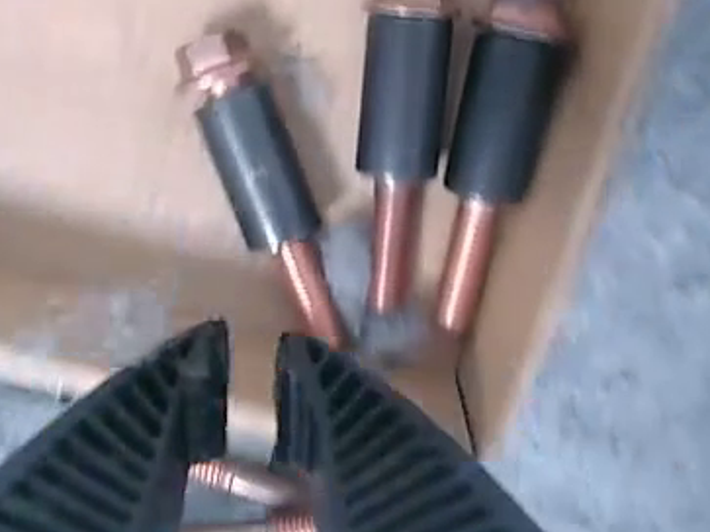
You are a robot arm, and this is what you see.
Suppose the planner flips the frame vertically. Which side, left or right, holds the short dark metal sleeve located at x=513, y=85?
right
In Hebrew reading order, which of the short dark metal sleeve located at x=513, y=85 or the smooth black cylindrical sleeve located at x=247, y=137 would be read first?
the short dark metal sleeve
